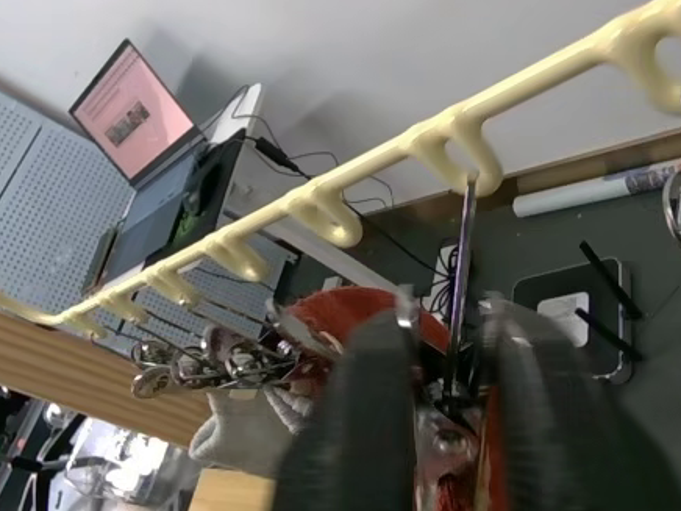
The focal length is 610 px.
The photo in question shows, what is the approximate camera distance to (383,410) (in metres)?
0.07

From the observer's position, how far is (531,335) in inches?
3.28

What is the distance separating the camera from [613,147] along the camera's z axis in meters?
1.17

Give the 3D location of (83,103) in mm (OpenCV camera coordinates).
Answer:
(-596, -354, 1470)

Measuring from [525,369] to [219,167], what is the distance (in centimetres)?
112.6

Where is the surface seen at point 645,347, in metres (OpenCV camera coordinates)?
(0.529, 0.160, 1.011)

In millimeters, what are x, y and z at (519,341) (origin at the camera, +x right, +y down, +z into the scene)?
(25, 12, 82)

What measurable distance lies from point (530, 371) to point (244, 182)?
3.679 feet

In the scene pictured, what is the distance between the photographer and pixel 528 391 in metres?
0.07

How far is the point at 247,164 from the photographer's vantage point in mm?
1161

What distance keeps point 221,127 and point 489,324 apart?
126.5 cm

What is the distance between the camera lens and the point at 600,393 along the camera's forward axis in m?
0.07

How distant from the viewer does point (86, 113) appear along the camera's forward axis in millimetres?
1480

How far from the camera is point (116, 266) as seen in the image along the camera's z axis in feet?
4.58

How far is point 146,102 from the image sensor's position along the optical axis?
1358 mm

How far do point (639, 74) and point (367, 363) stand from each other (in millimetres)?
84
